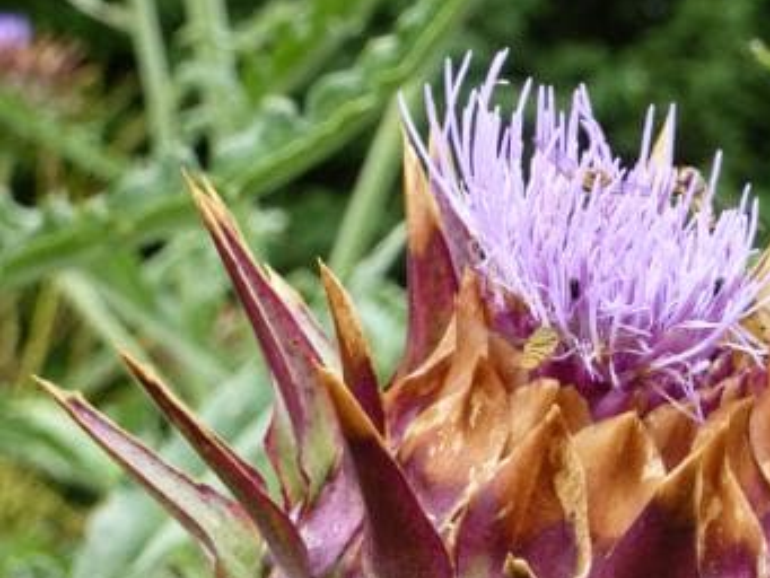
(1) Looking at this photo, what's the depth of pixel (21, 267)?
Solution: From the lens, pixel (21, 267) is about 52.8 cm away.
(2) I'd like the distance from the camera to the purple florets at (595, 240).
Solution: The purple florets at (595, 240) is at a depth of 40.9 cm.
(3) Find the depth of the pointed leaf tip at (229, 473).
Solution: The camera is separated from the pointed leaf tip at (229, 473) by 38.7 cm.
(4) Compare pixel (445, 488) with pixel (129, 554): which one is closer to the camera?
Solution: In the depth comparison of pixel (445, 488) and pixel (129, 554), the closer one is pixel (445, 488).
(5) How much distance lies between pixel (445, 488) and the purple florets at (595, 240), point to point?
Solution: The distance separating pixel (445, 488) and the purple florets at (595, 240) is roughly 4.0 cm.
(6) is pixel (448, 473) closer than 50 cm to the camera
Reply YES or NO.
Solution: YES.
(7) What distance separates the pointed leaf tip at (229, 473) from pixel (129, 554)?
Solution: The distance of the pointed leaf tip at (229, 473) from pixel (129, 554) is about 17.1 cm.
